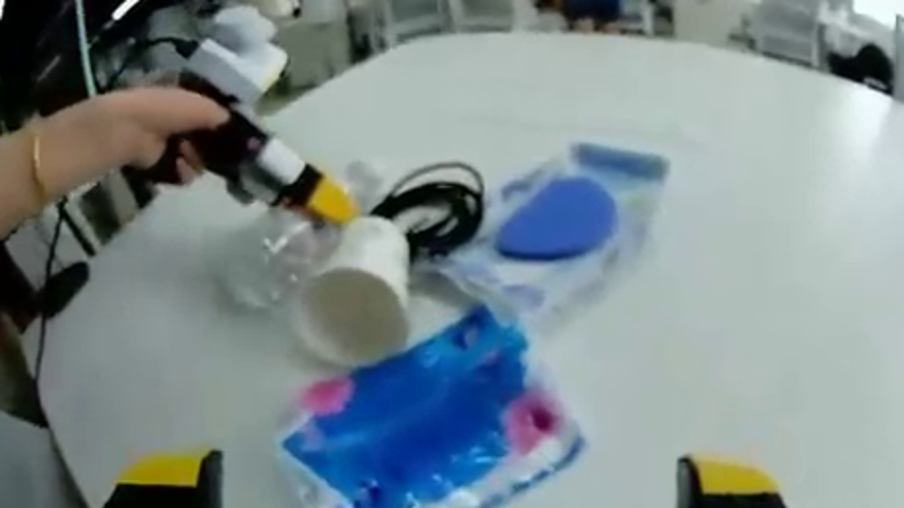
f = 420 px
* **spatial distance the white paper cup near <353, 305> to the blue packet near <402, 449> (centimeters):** 8.4
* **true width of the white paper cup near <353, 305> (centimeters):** 6.0
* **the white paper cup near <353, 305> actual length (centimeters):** 8.8
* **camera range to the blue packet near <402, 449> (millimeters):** 186
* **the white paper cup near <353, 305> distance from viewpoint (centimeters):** 22.8
